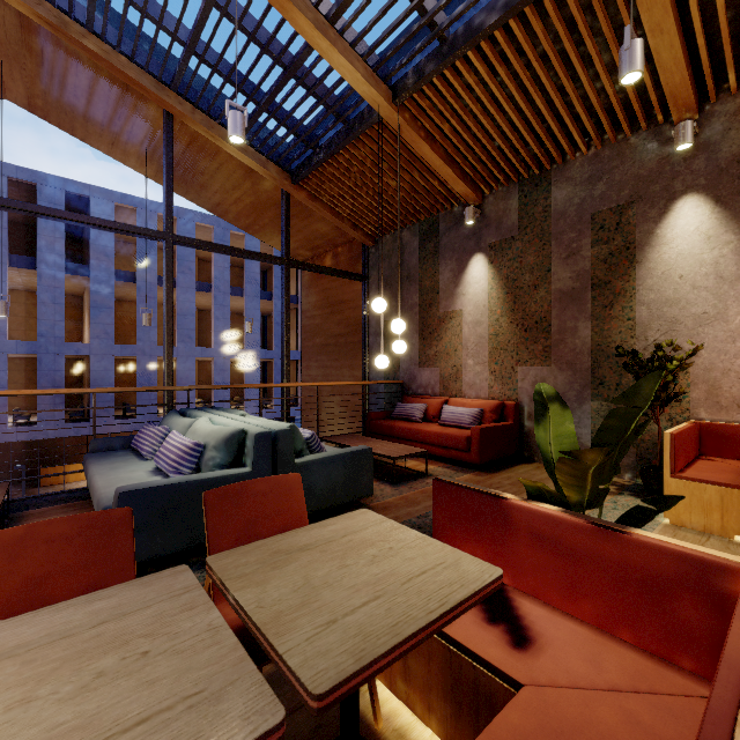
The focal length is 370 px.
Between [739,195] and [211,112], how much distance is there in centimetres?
709

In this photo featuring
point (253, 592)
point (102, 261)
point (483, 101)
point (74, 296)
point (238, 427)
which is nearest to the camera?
point (253, 592)

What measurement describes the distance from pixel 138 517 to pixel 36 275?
2312cm

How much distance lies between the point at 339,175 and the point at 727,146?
16.5 ft

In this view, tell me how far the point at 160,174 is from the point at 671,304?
934 centimetres

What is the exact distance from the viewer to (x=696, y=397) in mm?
4047

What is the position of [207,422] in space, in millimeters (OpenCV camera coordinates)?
(-1484, 481, 3381)

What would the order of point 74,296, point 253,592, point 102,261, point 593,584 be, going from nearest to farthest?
point 253,592 < point 593,584 < point 102,261 < point 74,296

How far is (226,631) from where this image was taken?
32.2 inches

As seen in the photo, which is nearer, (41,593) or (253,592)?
(253,592)

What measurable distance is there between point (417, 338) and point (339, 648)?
6573 millimetres

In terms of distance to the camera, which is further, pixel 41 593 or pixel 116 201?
pixel 116 201

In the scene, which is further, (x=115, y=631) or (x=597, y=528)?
(x=597, y=528)

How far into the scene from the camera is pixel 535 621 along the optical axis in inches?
52.4

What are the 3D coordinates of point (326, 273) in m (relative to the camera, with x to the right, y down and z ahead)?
(-0.90, -2.00, 7.65)

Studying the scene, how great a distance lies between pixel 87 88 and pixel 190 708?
8560 millimetres

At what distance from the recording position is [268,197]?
25.6 feet

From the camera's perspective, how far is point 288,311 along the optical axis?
7.00 metres

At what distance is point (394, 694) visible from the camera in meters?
1.49

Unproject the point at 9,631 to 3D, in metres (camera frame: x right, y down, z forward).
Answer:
(-0.80, 0.58, 0.82)

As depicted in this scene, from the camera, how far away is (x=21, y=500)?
3.83 m

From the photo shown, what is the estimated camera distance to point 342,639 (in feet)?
2.60

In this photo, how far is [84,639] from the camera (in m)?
0.79
